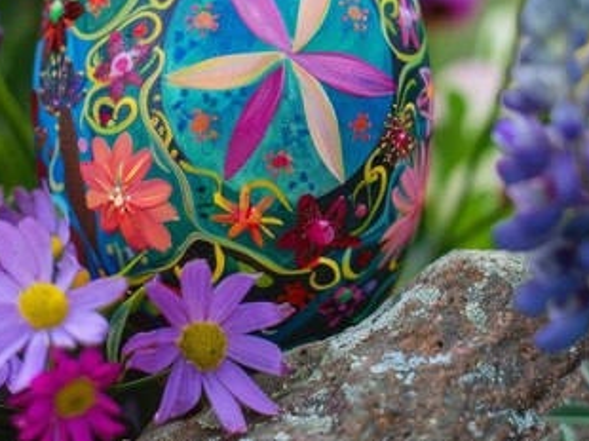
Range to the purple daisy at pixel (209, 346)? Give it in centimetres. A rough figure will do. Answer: around 46 cm
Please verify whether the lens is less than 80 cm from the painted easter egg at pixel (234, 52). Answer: yes
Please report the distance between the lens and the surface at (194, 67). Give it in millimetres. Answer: around 477 mm
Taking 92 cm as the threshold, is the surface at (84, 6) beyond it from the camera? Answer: no
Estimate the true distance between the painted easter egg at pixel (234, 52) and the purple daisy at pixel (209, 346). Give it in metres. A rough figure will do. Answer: around 0.06 m
